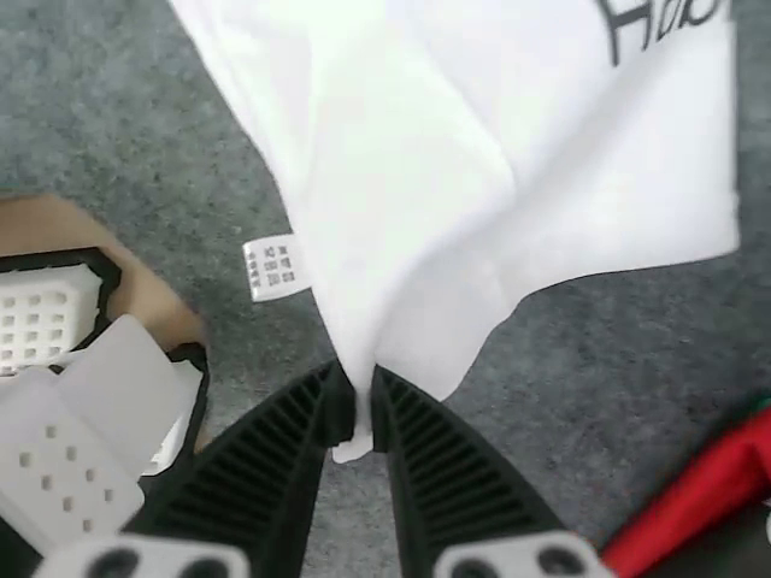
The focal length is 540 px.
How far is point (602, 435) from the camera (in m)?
0.224
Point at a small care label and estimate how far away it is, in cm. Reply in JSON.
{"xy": [271, 267], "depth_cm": 20.5}
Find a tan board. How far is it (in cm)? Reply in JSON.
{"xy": [72, 241], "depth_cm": 21.3}
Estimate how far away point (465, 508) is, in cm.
8.9
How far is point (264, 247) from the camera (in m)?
0.202
